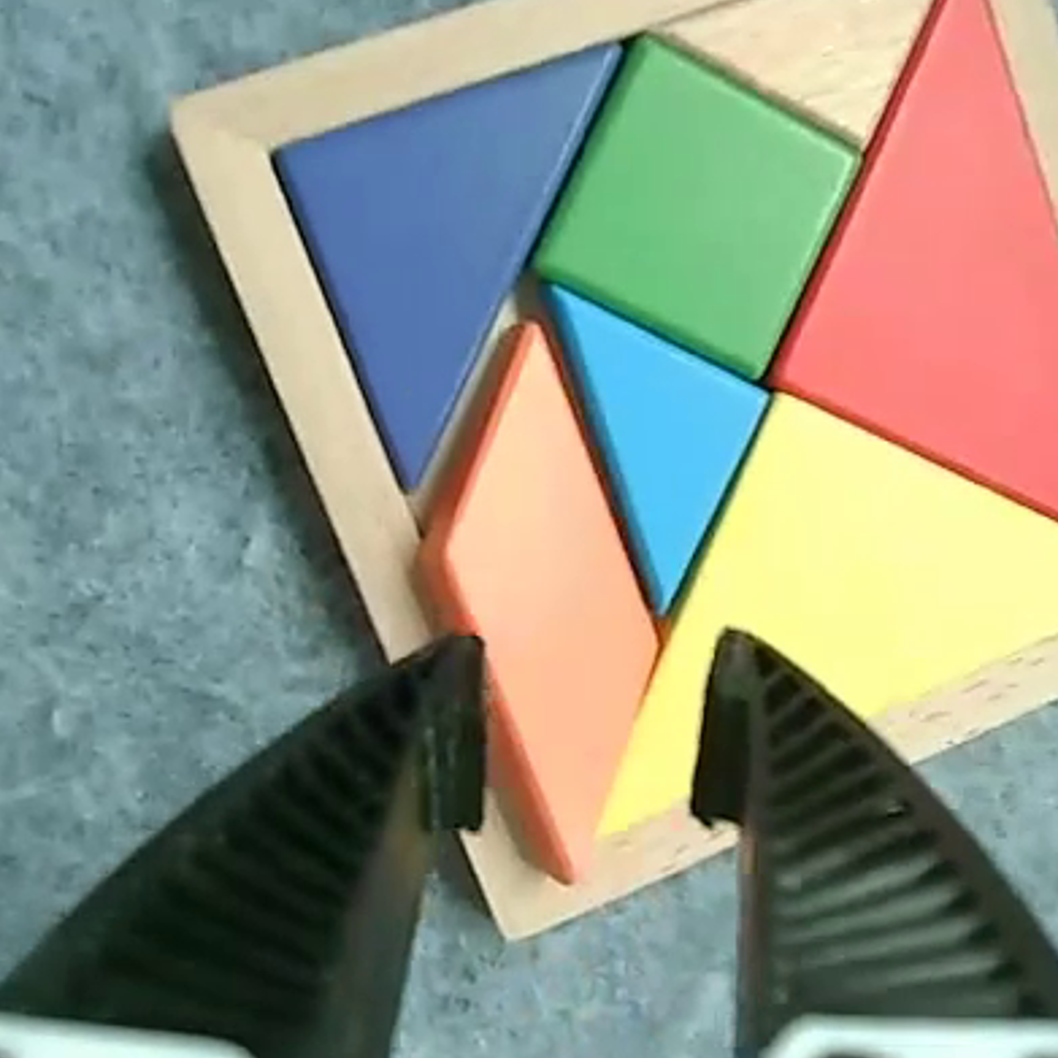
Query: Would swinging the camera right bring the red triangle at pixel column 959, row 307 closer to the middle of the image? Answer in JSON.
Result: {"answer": "yes"}
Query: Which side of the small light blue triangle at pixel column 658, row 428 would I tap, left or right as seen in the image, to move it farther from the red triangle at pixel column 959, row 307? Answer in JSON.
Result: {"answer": "right"}
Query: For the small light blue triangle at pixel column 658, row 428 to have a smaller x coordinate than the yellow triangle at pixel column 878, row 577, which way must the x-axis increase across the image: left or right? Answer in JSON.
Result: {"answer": "right"}
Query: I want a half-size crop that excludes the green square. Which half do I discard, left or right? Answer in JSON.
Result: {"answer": "right"}
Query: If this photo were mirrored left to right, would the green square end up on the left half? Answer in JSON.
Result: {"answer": "yes"}
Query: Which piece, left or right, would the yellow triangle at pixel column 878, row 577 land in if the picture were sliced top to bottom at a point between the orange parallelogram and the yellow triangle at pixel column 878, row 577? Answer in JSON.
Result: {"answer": "right"}
